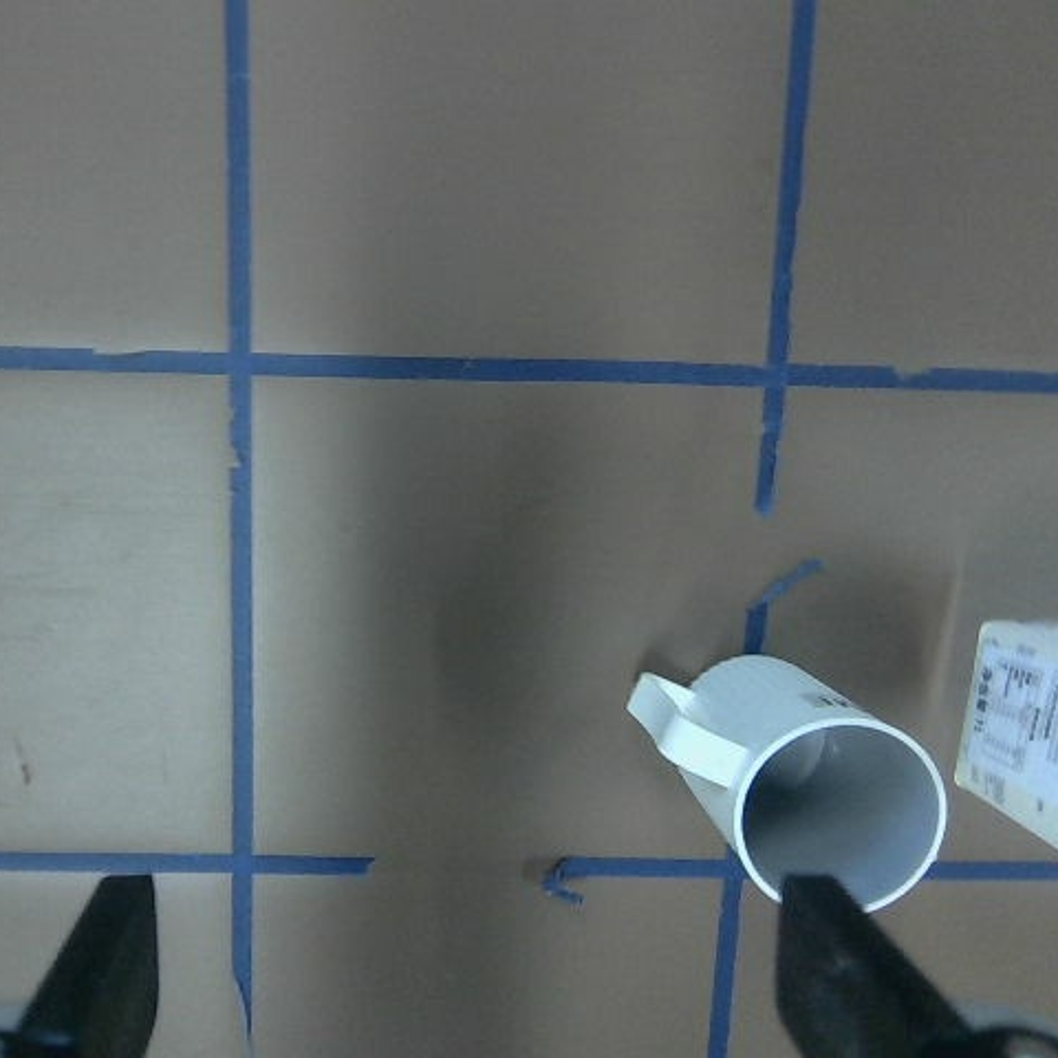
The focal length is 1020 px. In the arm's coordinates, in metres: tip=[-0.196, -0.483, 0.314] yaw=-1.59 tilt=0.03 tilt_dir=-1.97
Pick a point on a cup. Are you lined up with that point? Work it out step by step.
Cup: pixel (812, 787)
Where the gripper would land: (391, 572)
Error right in the image: about 0.194 m
Error up in the image: about -0.105 m
Image right, in the arm's axes = (cos(yaw), sin(yaw)) = (cos(-1.59), sin(-1.59)) = (-0.019, -1.000)
Image up, in the arm's axes = (-sin(yaw), cos(yaw)) = (1.000, -0.019)
Move = error right * image right + error up * image up = 0.194 * (-0.019, -1.000) + (-0.105) * (1.000, -0.019) = (-0.109, -0.192) m
New position = tip + move = (-0.196, -0.483) + (-0.109, -0.192) = (-0.305, -0.675) m
Distance to move = sqrt((-0.109)^2 + (-0.192)^2) = 0.221 m
Lined up (within 0.02 m)? 0.221 >= 0.02, so no
